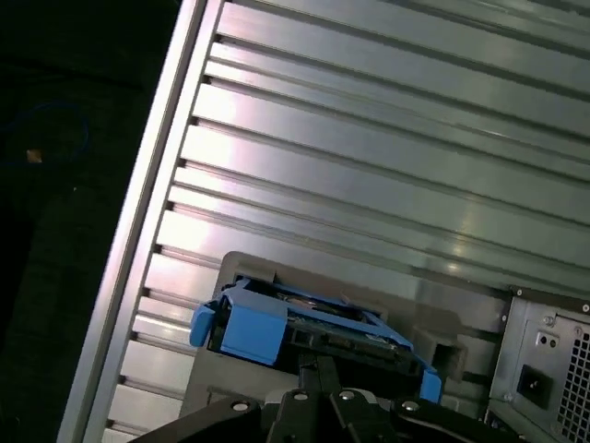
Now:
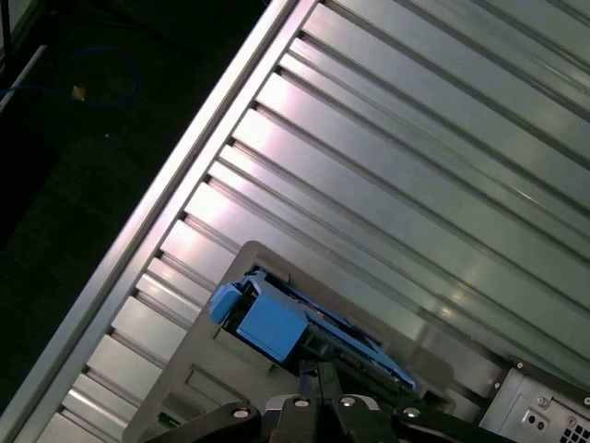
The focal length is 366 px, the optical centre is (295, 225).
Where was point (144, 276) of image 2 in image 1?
[137, 317]
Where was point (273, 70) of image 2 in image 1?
[201, 81]
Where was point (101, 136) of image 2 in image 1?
[70, 190]
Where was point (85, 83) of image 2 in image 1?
[37, 144]
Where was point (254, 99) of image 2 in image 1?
[191, 114]
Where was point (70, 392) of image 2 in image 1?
out of view
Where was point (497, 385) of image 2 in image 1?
[504, 317]
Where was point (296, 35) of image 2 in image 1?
[213, 40]
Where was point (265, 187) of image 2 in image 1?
[228, 196]
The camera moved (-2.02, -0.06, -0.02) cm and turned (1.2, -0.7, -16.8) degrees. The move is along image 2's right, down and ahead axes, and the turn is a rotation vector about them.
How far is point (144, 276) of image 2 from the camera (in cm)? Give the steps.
Match in image 1: (137, 317)
Lens distortion: small
With the camera's turn undone = (137, 317) rotated by (-1.2, 0.7, 16.8) degrees = (121, 276)
Shift in x = 121 - 144 = -23 px
Pixels from centre = 121 - 295 = -174 px
Depth = (focal length * move right - pixels from centre * move ahead) / shift = (366 * (-2.02) - (-174) * (-0.02)) / (-23) = (-739.32 - 3.48) / (-23) = -742.8 / (-23) = 32.3 cm
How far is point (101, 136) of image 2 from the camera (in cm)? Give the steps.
Match in image 1: (70, 190)
Lens distortion: small
With the camera's turn undone = (70, 190) rotated by (-1.2, 0.7, 16.8) degrees = (95, 136)
Shift in x = 95 - 101 = -6 px, too small to triangulate
Depth ~ 112.7 cm
